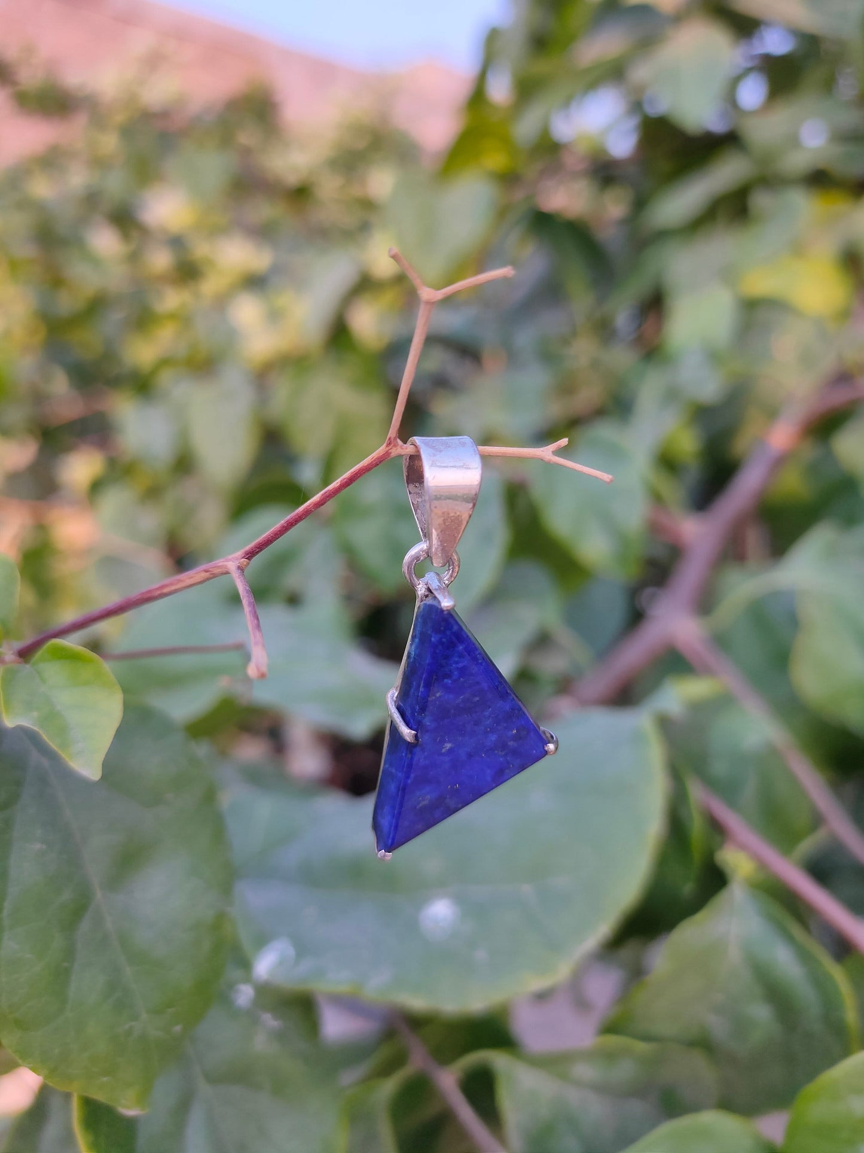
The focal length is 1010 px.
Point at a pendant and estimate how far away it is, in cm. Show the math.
Pixel: (445, 672)
Opposite edges: (445, 818), (448, 437)
Apparent span = √((448 − 445)² + (818 − 437)²) = 381 px
Actual span ≈ 4.1 cm
Depth = focal length × actual span ÷ apparent span = 1010 × 4.1 ÷ 381 = 10.9 cm
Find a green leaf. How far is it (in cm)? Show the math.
Pixel: (453, 876)
Opposite edges: (242, 931), (657, 824)
Apparent span = √((657 − 242)² + (931 − 824)²) = 429 px
Actual span ≈ 6.2 cm
Depth = focal length × actual span ÷ apparent span = 1010 × 6.2 ÷ 429 = 14.6 cm
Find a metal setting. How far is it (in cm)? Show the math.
Pixel: (442, 490)
Opposite edges: (445, 436), (448, 583)
Apparent span = √((448 − 445)² + (583 − 436)²) = 147 px
Actual span ≈ 1.4 cm
Depth = focal length × actual span ÷ apparent span = 1010 × 1.4 ÷ 147 = 9.6 cm
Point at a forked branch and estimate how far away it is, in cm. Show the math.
Pixel: (309, 506)
Opposite edges: (0, 659), (512, 271)
Apparent span = √((512 − 0)² + (659 − 271)²) = 642 px
Actual span ≈ 6.1 cm
Depth = focal length × actual span ÷ apparent span = 1010 × 6.1 ÷ 642 = 9.6 cm
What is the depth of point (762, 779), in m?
0.18
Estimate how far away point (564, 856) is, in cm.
14.8
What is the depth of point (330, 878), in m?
0.15
